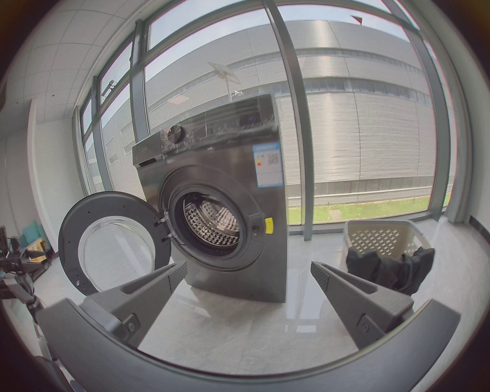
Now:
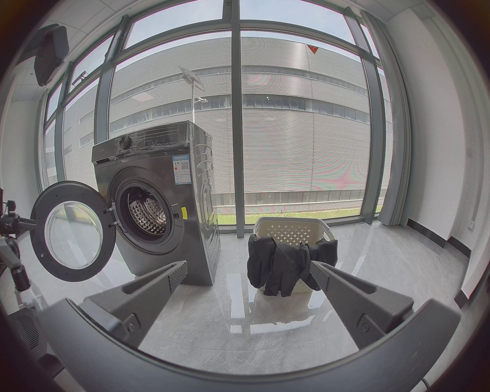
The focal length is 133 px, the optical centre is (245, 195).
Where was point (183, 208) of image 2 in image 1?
[268, 219]
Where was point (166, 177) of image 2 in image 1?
[242, 177]
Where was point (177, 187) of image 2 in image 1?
[260, 190]
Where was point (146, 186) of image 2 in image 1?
[212, 191]
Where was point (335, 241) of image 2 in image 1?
[433, 250]
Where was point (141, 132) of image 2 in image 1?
[197, 117]
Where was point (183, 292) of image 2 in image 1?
[250, 310]
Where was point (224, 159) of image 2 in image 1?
[288, 150]
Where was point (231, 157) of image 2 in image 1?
[295, 147]
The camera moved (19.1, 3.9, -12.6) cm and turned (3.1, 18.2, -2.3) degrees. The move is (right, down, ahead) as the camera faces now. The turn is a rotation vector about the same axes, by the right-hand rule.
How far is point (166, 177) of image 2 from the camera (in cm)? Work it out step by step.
Same point in image 1: (242, 177)
Lens distortion: too large to triangulate
Depth by eye ≈ 46.6 cm
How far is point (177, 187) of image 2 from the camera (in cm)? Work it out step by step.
Same point in image 1: (260, 190)
Lens distortion: too large to triangulate
Depth by eye ≈ 47.9 cm
